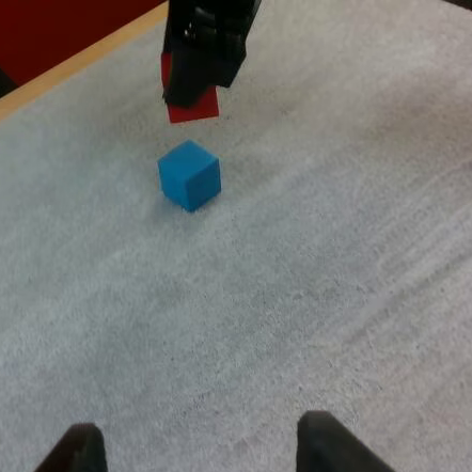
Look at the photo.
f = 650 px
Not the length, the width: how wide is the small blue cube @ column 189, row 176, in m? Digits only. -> 0.06
